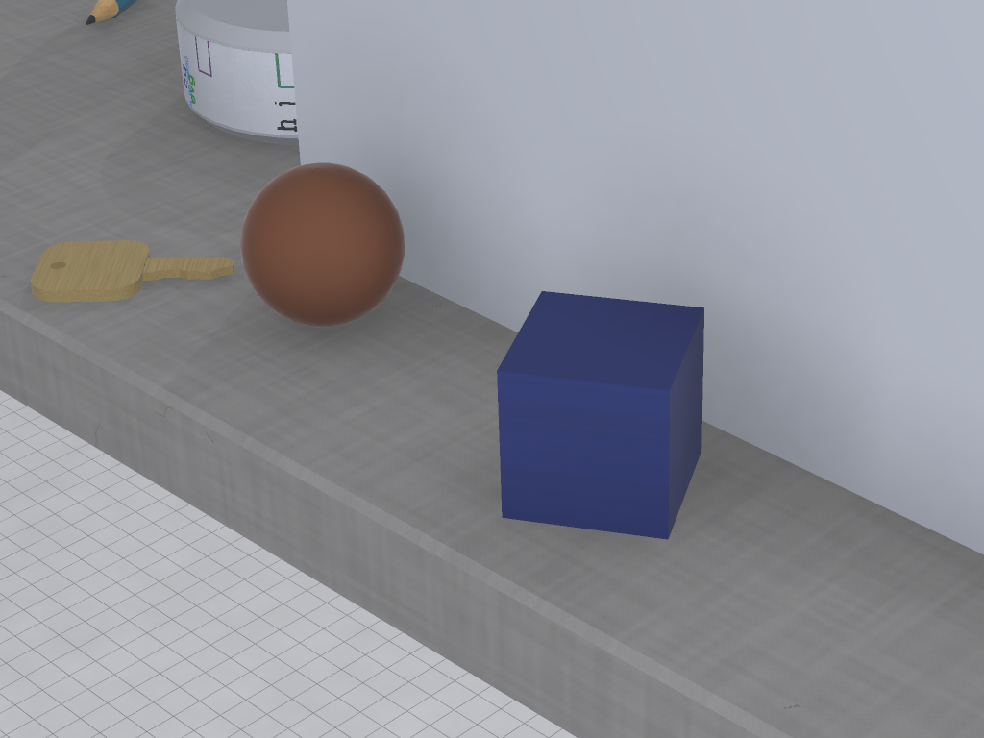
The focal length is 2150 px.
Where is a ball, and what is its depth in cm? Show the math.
Location: (322, 245)
Edge pixels: (322, 162), (322, 327)
Size in the image = 327 − 162 = 165 px
Real size ≈ 3.9 cm
Distance = focal length × real size / size in the image = 2150 × 3.9 / 165 = 50.8 cm
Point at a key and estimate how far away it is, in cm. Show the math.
Location: (112, 270)
Edge pixels: (33, 272), (233, 268)
Size in the image = √((233 − 33)² + (272 − 268)²) = 200 px
Real size ≈ 5.1 cm
Distance = focal length × real size / size in the image = 2150 × 5.1 / 200 = 54.8 cm
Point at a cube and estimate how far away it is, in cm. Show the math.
Location: (602, 413)
Edge pixels: (586, 528), (610, 297)
Size in the image = √((610 − 586)² + (528 − 297)²) = 232 px
Real size ≈ 5.0 cm
Distance = focal length × real size / size in the image = 2150 × 5.0 / 232 = 46.3 cm
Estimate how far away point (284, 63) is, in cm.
60.6
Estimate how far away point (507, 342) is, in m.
0.52
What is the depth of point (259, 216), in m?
0.51
